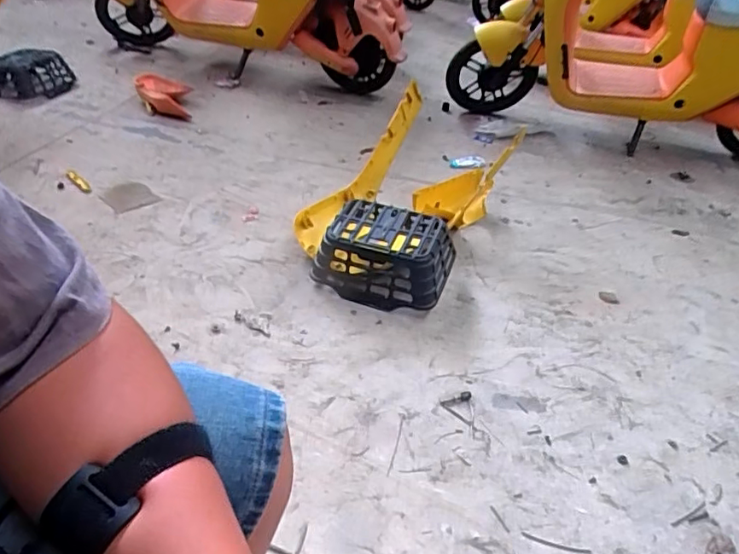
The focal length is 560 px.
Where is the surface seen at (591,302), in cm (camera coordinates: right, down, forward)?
(56.6, 6.6, 142.4)

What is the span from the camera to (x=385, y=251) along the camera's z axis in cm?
127.1

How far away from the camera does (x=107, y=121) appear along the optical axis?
1902 mm

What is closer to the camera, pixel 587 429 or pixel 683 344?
pixel 587 429

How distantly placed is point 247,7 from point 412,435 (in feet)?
6.402

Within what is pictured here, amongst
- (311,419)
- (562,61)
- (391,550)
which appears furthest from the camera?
(562,61)

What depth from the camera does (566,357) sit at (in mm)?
1244

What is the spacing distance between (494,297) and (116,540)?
1.239 m

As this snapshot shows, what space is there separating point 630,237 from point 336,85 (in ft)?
4.268

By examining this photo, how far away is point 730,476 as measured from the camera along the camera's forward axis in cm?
101.0

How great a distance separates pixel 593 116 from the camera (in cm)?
238.4

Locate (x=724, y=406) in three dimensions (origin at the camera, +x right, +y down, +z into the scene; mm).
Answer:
(734, 268, 1158)

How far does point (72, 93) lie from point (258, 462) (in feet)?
6.817

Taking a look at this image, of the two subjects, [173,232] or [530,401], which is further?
[173,232]

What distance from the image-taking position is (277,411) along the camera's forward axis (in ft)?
1.270

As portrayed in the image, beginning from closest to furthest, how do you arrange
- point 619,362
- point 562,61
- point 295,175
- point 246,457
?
point 246,457, point 619,362, point 295,175, point 562,61

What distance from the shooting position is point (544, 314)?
1.367 meters

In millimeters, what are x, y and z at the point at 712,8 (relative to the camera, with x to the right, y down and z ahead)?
(1249, -979, 2034)

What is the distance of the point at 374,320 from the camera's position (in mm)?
1264

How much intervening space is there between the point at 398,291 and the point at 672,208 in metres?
1.206

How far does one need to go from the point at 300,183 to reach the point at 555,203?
2.819 ft

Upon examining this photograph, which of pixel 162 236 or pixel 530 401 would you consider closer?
pixel 530 401

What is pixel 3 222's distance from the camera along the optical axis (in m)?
0.279
